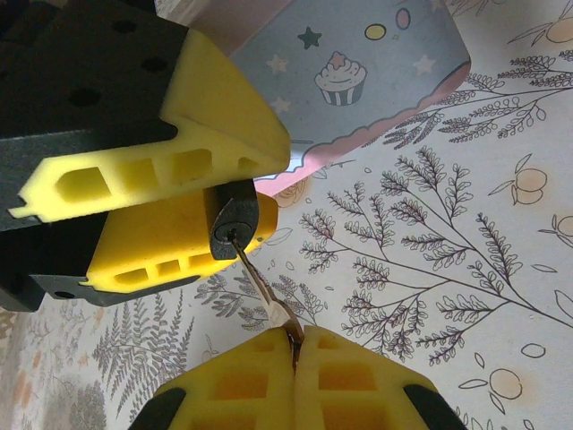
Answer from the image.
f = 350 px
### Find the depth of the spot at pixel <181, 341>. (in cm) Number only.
23.4

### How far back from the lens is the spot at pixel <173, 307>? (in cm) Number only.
25.3

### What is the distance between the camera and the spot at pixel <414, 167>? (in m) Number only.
0.156

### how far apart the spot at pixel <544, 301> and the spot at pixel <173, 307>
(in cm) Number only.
22.2

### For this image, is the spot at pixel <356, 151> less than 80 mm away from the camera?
No.

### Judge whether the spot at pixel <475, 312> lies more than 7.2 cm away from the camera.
Yes.

